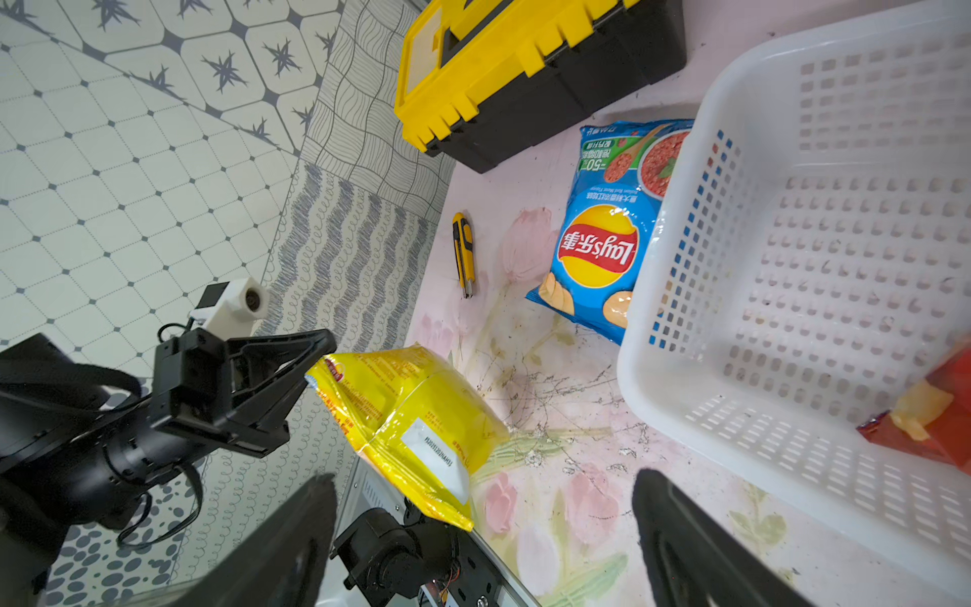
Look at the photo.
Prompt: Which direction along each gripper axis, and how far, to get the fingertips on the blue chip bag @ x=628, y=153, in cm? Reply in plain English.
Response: The fingertips will meet the blue chip bag @ x=628, y=153 after a gripper-frame move of 14.1 cm to the right, 5.7 cm up and 29.2 cm forward.

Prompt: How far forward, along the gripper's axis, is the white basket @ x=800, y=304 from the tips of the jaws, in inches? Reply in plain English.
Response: The forward offset of the white basket @ x=800, y=304 from the gripper's fingertips along the gripper's axis is 7.2 in.

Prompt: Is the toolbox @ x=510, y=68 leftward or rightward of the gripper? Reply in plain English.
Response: Relative to my fingers, the toolbox @ x=510, y=68 is on my right.

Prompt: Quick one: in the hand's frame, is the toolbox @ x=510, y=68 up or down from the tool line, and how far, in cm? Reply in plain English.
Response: For the arm to point straight at the toolbox @ x=510, y=68, its up/down shift in the gripper frame is 13.0 cm up.

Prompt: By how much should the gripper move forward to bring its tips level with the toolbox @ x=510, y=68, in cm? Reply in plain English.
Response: Measured along the approach axis, the fingertips are short of the toolbox @ x=510, y=68 by 37.6 cm.

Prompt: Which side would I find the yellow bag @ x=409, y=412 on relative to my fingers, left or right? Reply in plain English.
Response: With respect to the fingers, the yellow bag @ x=409, y=412 is located on the left.

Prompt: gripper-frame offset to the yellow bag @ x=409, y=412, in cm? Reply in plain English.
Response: The TCP reaches the yellow bag @ x=409, y=412 after a tool-frame translation of 6.0 cm to the left, 11.4 cm down and 14.5 cm forward.

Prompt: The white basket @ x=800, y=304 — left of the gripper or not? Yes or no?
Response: No

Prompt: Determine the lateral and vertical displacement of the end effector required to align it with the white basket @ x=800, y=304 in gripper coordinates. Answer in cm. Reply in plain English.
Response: The alignment correction needed for the white basket @ x=800, y=304 in the tool frame is 25.8 cm to the right and 4.1 cm down.

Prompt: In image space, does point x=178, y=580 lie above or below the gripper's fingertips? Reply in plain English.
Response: Point x=178, y=580 appears below the gripper's fingertips in the 2D image.

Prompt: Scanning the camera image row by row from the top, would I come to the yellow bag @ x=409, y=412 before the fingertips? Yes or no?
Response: Yes.

